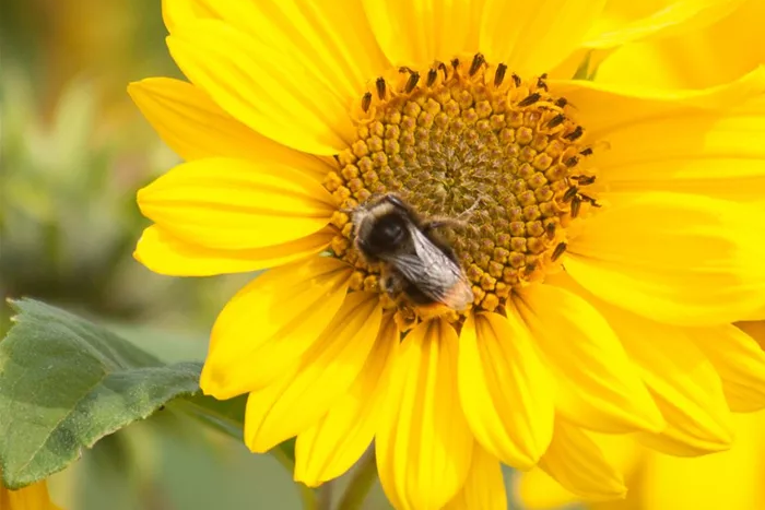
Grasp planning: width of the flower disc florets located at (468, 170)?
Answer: about 0.026m
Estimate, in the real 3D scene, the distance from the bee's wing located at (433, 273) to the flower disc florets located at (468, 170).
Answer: about 0.017m
